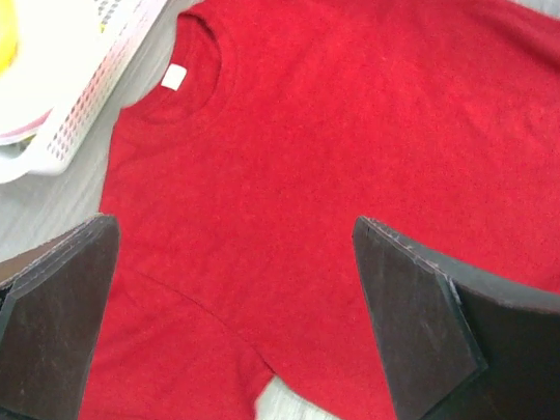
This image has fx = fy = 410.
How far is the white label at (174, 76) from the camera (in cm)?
49.2
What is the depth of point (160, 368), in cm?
37.5
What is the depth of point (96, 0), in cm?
51.3
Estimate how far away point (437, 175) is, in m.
0.409
